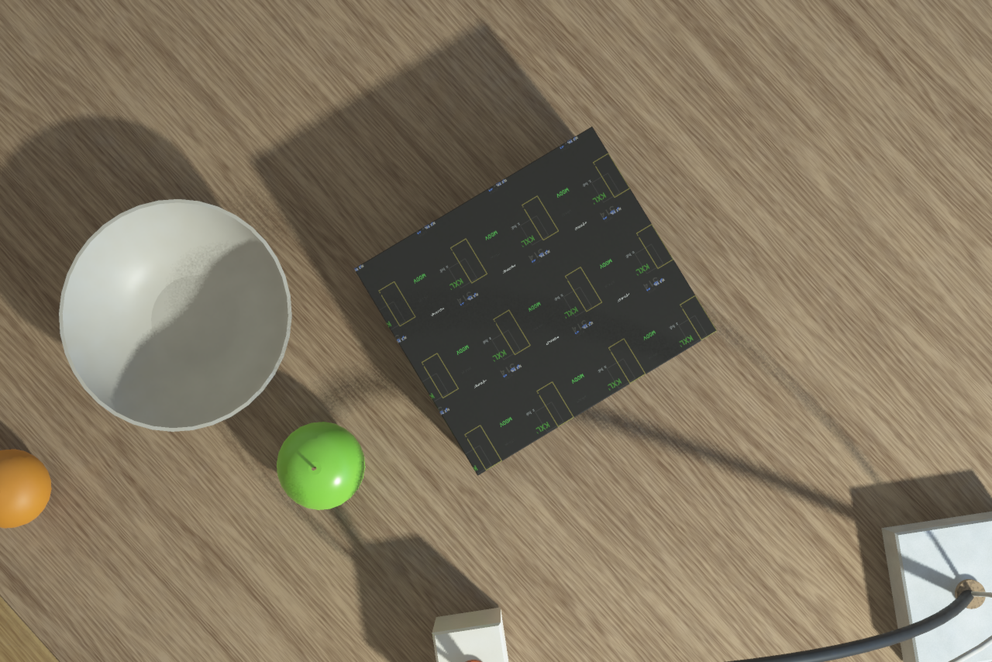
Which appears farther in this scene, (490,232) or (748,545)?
(748,545)

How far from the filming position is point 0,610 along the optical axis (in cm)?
192.1

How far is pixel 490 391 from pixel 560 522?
159mm

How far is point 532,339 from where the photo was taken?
3.199ft

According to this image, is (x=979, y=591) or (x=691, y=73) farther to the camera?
(x=691, y=73)

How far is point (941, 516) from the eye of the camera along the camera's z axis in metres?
1.058

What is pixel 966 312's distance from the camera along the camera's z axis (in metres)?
1.066

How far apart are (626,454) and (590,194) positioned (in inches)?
9.35

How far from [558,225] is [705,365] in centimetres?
19.7

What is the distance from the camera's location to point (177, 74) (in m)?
1.077

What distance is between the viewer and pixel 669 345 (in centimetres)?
97.5

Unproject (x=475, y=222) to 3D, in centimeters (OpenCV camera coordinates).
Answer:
(-1.7, -8.8, 97.9)

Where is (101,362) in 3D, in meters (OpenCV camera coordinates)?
(-0.338, 0.027, 1.027)

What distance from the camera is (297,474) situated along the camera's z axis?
3.259ft

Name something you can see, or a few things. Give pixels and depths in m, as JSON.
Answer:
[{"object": "box", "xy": [535, 300], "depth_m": 0.976}]

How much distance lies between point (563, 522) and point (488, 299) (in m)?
0.220

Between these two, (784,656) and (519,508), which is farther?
(519,508)

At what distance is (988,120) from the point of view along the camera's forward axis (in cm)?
107.4
